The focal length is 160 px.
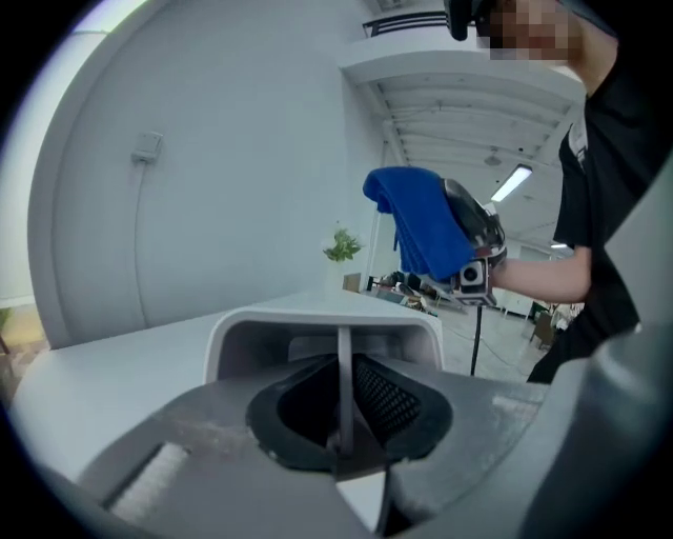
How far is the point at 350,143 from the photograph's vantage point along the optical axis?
101.2 centimetres

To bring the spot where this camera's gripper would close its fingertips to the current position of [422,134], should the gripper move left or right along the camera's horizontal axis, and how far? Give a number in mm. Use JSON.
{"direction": "right", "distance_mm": 977}

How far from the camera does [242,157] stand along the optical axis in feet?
1.56

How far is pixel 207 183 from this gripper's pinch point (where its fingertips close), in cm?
66.5

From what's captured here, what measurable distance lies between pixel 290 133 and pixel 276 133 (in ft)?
0.30

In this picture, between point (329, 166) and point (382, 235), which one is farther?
point (382, 235)

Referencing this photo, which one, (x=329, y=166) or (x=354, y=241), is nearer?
(x=354, y=241)

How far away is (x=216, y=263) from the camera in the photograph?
513mm

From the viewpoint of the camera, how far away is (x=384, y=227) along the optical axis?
2.03 meters

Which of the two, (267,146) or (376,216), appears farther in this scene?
(376,216)

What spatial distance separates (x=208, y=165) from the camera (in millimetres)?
388

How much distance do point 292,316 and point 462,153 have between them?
2677 millimetres

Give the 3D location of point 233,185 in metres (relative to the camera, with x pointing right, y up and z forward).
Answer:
(-0.408, 0.334, 0.492)

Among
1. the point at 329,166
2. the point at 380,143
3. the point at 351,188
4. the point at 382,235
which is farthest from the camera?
the point at 382,235

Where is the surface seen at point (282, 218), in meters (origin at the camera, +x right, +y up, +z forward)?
(-0.289, 0.271, 0.730)

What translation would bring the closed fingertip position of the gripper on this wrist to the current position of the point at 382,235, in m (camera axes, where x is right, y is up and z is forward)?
(0.526, 0.552, 1.894)

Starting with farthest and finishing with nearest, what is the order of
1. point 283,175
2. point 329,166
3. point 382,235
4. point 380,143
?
point 382,235
point 380,143
point 329,166
point 283,175

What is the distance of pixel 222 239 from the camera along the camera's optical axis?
0.51 metres

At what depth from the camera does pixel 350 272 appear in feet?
5.11

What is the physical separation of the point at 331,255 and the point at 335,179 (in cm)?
72.8

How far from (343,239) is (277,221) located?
389 mm

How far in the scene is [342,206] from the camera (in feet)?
3.76

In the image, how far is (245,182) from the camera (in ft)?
1.72

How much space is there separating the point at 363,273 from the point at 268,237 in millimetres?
1299

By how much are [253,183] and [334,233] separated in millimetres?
411

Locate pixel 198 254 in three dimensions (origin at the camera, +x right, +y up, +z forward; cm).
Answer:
(-50.5, 6.8, 44.8)
